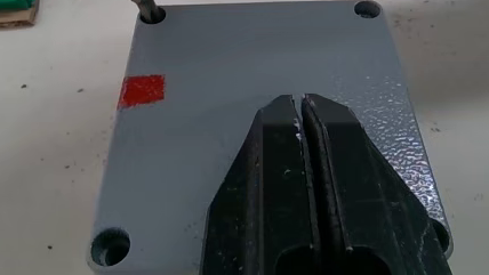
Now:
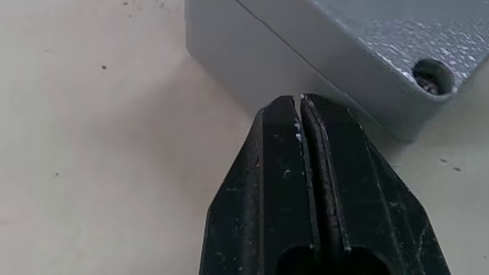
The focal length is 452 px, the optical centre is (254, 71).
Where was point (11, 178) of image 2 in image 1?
out of view
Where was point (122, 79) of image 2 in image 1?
[69, 257]
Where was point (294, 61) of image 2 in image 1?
hidden
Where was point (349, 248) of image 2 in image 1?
on the gripper
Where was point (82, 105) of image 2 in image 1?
out of view
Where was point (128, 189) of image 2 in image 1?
out of view
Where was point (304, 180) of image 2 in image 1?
on the gripper
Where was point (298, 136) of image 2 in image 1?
on the gripper
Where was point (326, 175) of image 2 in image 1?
on the gripper
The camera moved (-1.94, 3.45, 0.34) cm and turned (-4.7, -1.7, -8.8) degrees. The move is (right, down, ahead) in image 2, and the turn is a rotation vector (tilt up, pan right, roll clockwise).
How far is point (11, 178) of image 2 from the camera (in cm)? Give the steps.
Match in image 1: out of view, so can't triangulate
Depth by eye: about 11.9 cm
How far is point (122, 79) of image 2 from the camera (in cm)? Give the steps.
Match in image 1: (69, 257)
Lens distortion: small
With the camera's turn undone = (69, 257) rotated by (4.7, 1.7, 8.8) degrees = (67, 185)
Parallax in y = 185 - 79 = 106 px
Pixels from centre = 185 - 71 = 114 px
Depth = (focal length * move down - pixels from centre * move ahead) / parallax = (452 * 3.45 - 114 * 0.34) / 106 = (1559.4 - 38.76) / 106 = 1520.64 / 106 = 14.3 cm
